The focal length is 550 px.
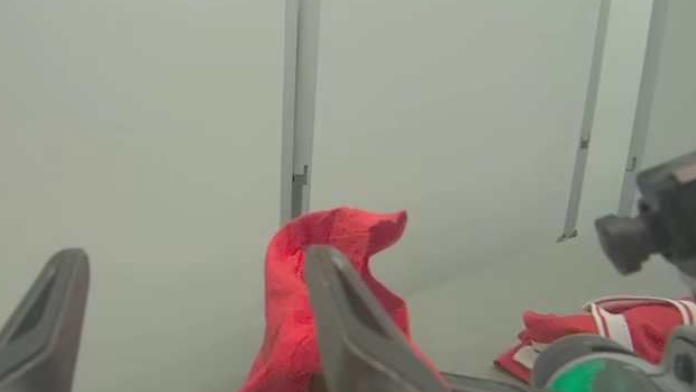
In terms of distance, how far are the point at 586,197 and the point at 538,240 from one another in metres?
0.277

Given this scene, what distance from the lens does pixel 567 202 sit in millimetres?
1753

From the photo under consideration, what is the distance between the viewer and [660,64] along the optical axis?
158.4 cm

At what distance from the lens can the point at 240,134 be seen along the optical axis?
0.851 m

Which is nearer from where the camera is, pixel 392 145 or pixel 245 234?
pixel 245 234

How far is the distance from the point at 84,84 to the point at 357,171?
0.560 m

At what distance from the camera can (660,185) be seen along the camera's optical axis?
0.152 meters

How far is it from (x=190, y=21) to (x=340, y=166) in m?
0.406

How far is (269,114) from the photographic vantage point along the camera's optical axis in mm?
889

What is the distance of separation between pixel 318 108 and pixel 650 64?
1.028 metres

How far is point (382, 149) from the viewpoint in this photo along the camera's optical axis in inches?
43.84

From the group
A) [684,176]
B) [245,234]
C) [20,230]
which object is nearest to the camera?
[684,176]

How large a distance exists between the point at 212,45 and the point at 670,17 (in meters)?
1.257

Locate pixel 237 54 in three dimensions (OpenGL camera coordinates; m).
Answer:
(-0.162, 0.211, -0.815)

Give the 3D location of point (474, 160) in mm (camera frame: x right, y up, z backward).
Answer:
(275, 79, -1351)

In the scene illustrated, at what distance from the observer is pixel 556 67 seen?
1532 mm

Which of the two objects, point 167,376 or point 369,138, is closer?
point 167,376

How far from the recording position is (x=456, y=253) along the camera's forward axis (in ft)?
4.551

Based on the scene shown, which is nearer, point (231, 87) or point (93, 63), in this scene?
point (93, 63)

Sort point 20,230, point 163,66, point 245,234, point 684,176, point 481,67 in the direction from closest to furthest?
point 684,176 → point 20,230 → point 163,66 → point 245,234 → point 481,67

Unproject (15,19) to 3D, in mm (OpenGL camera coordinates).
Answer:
(-370, 204, -562)

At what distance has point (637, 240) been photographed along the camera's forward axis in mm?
163

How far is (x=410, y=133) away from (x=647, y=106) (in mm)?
783
